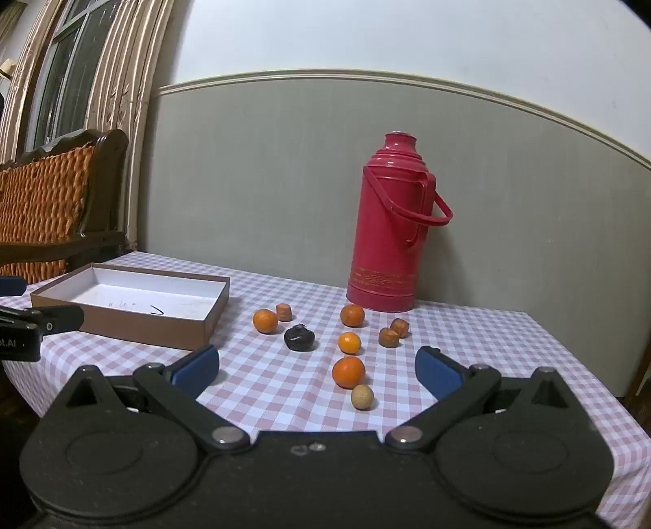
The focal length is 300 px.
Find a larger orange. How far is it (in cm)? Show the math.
Pixel: (349, 372)
Opposite edges: (335, 381), (362, 362)
Apparent size = √((362 − 335)² + (381 − 362)²) = 33 px
Real size ≈ 3.9 cm
Distance from the camera = focal length × real size ÷ apparent size = 300 × 3.9 ÷ 33 = 35.5 cm
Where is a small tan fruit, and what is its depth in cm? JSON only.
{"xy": [362, 395], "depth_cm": 29.8}
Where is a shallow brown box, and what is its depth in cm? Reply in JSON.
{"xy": [134, 313], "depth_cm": 35.6}
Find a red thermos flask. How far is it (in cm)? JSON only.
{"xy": [398, 195], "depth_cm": 55.7}
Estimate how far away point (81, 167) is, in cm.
70.8
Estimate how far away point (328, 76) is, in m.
0.678
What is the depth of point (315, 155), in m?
0.734
